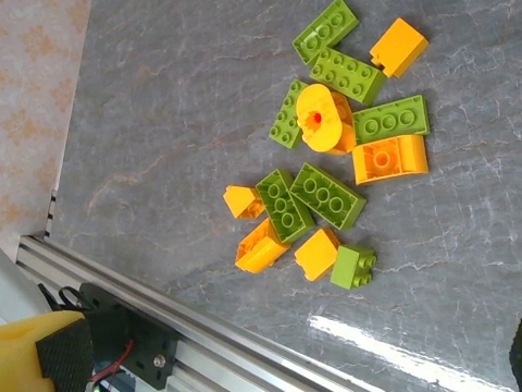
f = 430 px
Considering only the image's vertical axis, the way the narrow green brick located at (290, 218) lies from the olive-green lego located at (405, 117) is down.
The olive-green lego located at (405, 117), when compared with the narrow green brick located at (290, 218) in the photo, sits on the right.
